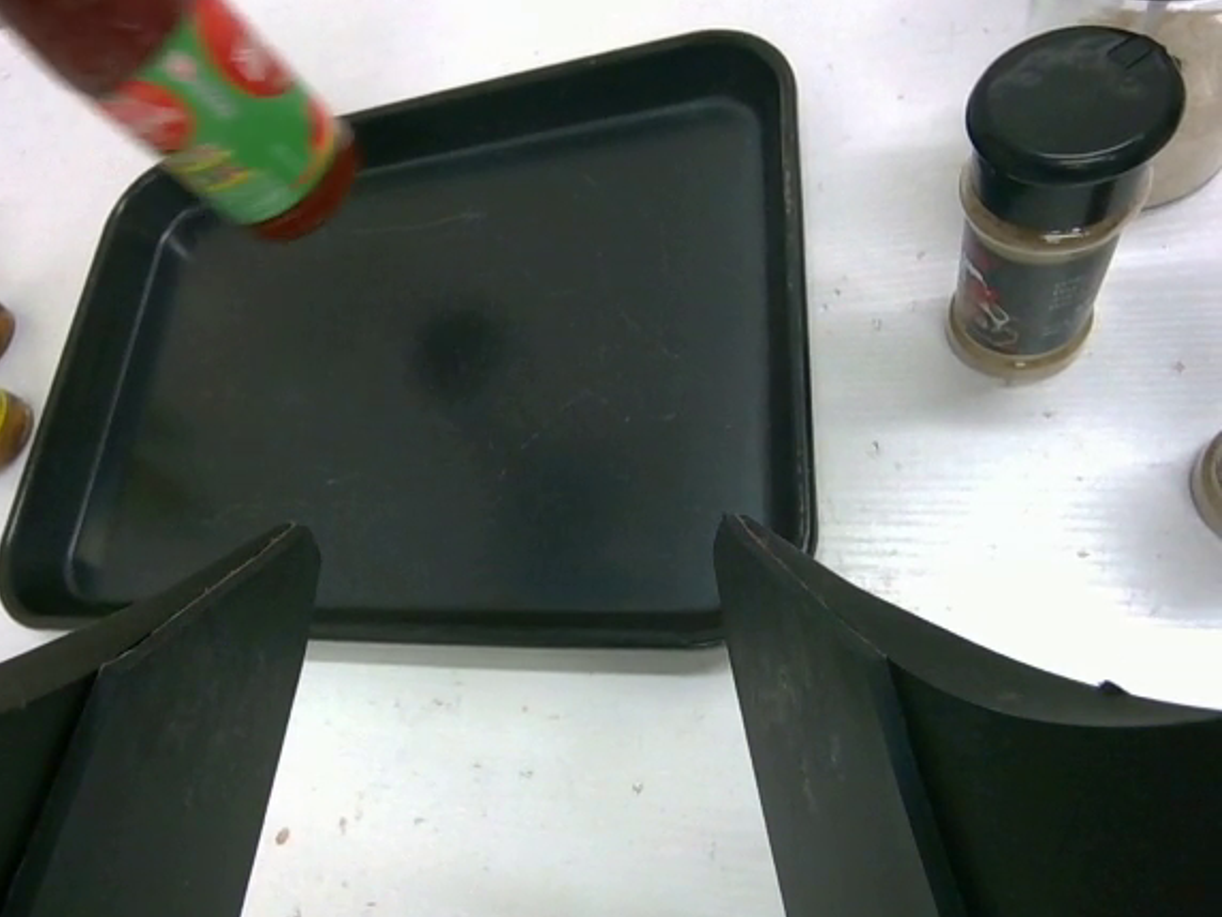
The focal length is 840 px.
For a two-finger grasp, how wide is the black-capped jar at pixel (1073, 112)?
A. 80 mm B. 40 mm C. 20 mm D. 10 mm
B.
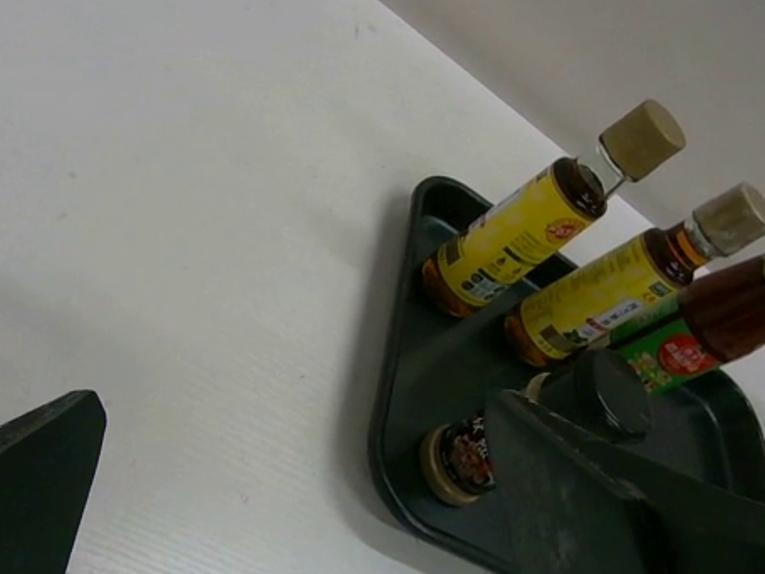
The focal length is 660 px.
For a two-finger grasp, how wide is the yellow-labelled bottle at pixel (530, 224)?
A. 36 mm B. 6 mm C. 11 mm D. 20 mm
A.
